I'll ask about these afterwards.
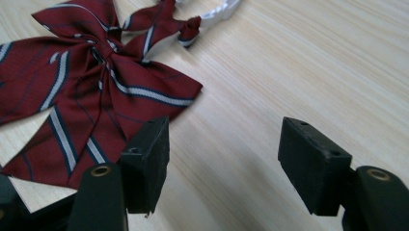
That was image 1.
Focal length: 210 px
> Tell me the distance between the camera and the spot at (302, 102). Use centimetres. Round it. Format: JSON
{"value_cm": 14}
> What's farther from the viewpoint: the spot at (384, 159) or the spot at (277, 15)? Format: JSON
{"value": "spot at (277, 15)"}
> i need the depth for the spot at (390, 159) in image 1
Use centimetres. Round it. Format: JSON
{"value_cm": 12}
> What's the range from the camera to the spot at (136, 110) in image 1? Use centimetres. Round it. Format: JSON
{"value_cm": 13}
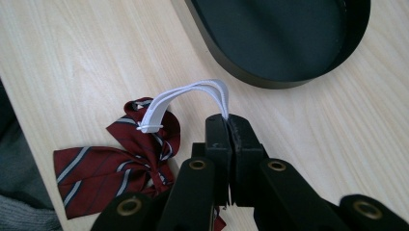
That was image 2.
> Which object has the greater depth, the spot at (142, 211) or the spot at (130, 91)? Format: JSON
{"value": "spot at (130, 91)"}
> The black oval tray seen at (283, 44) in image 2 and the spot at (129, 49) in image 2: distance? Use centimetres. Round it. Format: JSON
{"value_cm": 16}
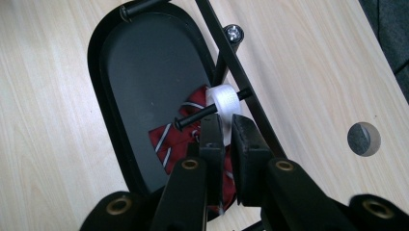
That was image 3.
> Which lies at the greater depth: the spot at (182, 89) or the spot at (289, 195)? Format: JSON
{"value": "spot at (182, 89)"}
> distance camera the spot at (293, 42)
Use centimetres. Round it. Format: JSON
{"value_cm": 31}
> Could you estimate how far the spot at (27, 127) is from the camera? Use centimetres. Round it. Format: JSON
{"value_cm": 28}
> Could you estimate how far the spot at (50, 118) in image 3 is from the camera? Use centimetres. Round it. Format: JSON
{"value_cm": 29}
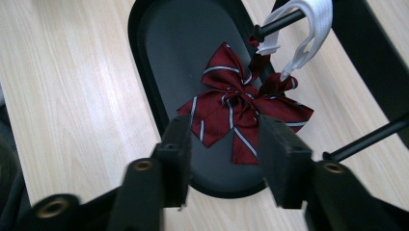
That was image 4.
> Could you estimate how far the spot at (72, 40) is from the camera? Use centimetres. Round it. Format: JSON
{"value_cm": 30}
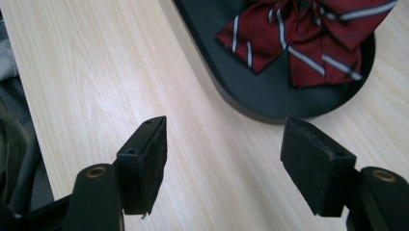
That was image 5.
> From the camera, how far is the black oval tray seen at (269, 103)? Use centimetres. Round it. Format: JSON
{"value_cm": 21}
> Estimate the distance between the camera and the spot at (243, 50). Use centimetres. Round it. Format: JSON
{"value_cm": 22}
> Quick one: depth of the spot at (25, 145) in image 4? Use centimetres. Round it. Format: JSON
{"value_cm": 28}
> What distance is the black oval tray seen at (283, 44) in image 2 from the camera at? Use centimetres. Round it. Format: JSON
{"value_cm": 21}
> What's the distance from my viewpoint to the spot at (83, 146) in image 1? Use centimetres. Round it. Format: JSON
{"value_cm": 13}
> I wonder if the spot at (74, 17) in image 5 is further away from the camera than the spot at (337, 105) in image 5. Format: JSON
{"value": true}
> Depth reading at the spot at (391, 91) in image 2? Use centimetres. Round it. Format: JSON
{"value_cm": 21}
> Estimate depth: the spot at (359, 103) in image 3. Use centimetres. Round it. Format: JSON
{"value_cm": 30}
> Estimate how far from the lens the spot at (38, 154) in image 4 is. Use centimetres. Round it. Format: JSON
{"value_cm": 28}
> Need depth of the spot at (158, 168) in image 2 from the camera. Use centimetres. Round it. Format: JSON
{"value_cm": 19}
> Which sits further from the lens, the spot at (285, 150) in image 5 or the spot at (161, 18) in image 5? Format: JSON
{"value": "spot at (161, 18) in image 5"}
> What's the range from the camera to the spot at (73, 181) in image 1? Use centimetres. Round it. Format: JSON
{"value_cm": 12}
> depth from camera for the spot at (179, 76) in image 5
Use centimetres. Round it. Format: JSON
{"value_cm": 23}
